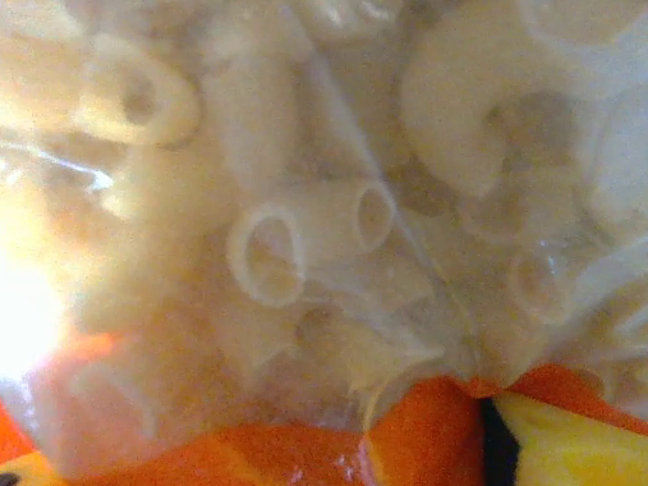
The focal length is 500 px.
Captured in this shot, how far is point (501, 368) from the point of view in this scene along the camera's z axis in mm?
79

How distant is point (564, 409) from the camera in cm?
8.0

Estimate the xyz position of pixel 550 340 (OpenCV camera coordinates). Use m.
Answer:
(0.035, 0.015, 0.077)

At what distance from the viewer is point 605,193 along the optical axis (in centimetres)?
7.0

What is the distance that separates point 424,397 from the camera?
0.071 metres

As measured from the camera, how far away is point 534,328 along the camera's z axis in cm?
7.6

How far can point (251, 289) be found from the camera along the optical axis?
0.067 meters

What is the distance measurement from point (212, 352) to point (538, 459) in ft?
0.150

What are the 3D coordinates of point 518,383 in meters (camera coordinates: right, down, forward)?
(0.032, 0.023, 0.081)

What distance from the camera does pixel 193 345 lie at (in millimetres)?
67

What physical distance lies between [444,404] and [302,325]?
0.024 meters

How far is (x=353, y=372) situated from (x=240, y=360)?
15 mm

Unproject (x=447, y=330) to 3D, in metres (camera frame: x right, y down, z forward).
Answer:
(0.019, 0.013, 0.076)

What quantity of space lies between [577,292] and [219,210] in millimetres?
53

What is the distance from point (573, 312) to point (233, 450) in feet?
0.172

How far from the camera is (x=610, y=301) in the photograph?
0.074 meters

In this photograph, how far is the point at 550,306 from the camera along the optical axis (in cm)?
7.4
